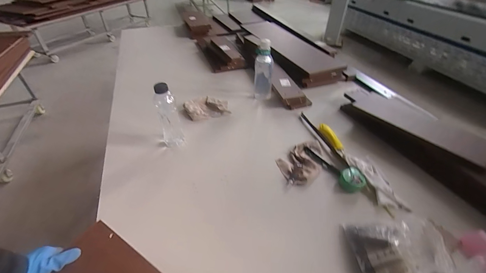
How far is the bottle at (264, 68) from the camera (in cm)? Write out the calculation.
Edges: (264, 38), (263, 99)
Actual size ≈ 26.1 cm
Size in pixels = sqrt((264 - 263)^2 + (99 - 38)^2) = 61 px
Focal length ≈ 230 px
Distance = focal length * actual size / size in pixels = 230 * 26.1 / 61 = 98.4 cm
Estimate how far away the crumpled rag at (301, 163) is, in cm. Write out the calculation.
Edges: (282, 174), (322, 150)
Actual size ≈ 14.9 cm
Size in pixels = sqrt((322 - 282)^2 + (174 - 150)^2) = 47 px
Distance = focal length * actual size / size in pixels = 230 * 14.9 / 47 = 72.9 cm
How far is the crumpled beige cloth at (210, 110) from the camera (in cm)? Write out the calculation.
Edges: (185, 112), (228, 103)
Actual size ≈ 17.8 cm
Size in pixels = sqrt((228 - 185)^2 + (112 - 103)^2) = 44 px
Distance = focal length * actual size / size in pixels = 230 * 17.8 / 44 = 93.0 cm
